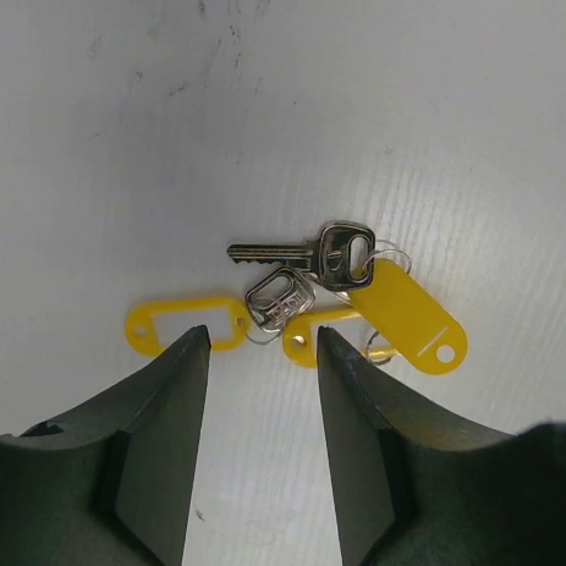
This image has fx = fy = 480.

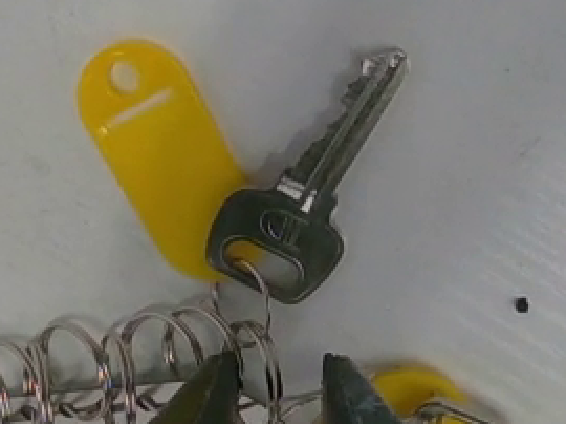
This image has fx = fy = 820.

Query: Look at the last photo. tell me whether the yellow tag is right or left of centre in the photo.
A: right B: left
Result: B
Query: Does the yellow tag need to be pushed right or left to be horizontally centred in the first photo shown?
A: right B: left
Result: B
